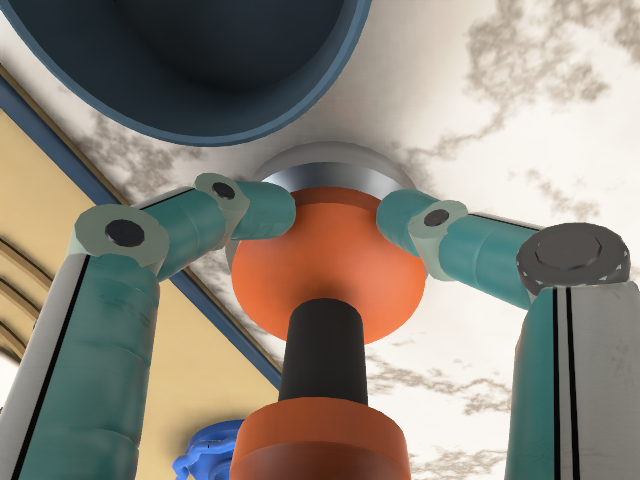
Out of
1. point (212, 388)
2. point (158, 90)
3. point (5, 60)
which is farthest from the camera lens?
point (212, 388)

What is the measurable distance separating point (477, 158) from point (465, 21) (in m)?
0.052

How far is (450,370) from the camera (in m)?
0.239

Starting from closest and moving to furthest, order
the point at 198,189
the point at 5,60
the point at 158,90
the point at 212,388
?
the point at 198,189 → the point at 158,90 → the point at 5,60 → the point at 212,388

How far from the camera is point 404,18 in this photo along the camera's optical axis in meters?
0.131

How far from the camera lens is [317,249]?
132 mm

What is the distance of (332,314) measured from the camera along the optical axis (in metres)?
0.121

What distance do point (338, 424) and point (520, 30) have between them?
0.455 feet

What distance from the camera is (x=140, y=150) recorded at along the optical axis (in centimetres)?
16.3

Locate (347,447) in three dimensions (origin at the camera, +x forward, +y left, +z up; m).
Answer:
(0.079, -0.006, -0.043)

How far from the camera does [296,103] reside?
3.97 inches

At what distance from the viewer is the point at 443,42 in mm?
135

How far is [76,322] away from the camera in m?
0.059

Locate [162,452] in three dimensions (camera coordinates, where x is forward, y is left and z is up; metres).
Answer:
(0.308, 0.127, -0.172)

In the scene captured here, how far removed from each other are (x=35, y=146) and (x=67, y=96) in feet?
0.090

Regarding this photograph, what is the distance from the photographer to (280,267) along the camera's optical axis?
13.7 cm

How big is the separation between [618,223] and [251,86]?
17.2 centimetres

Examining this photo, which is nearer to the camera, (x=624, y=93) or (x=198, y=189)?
(x=198, y=189)

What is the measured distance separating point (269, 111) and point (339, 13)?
0.147 ft

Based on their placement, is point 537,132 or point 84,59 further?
point 537,132

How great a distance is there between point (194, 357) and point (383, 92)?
7.39 inches

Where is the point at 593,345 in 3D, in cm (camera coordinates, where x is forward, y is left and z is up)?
(5.7, -4.1, -1.6)
